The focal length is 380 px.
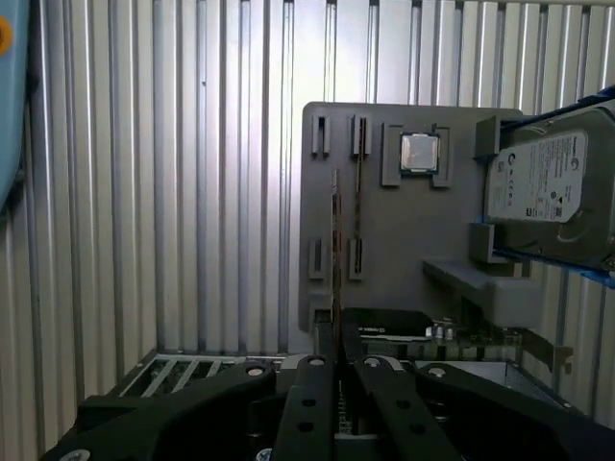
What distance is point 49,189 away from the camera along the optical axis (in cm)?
34.7

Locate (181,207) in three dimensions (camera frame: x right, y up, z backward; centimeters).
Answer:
(-11.8, 2.5, -35.2)

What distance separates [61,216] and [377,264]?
296 millimetres

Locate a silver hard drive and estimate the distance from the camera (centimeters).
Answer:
(544, 188), 26.5 centimeters

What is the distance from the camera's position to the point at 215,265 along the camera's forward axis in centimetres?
35.8

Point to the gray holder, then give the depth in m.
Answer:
(414, 230), 0.350 m

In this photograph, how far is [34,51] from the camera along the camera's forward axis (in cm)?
33.5

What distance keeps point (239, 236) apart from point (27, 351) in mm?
234

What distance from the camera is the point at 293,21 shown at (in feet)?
1.113

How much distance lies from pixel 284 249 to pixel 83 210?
19.1 centimetres

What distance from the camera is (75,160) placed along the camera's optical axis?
1.138 ft

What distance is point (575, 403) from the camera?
1.243 feet

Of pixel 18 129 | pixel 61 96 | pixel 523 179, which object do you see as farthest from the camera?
pixel 61 96

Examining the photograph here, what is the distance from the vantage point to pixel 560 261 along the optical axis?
0.820 feet

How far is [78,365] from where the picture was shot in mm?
364

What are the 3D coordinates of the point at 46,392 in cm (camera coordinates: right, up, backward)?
(-25.5, -15.3, -36.6)

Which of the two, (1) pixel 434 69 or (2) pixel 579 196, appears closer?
(2) pixel 579 196

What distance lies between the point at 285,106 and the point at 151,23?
5.54 inches

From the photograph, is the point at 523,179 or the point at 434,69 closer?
the point at 523,179

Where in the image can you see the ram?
(334, 240)
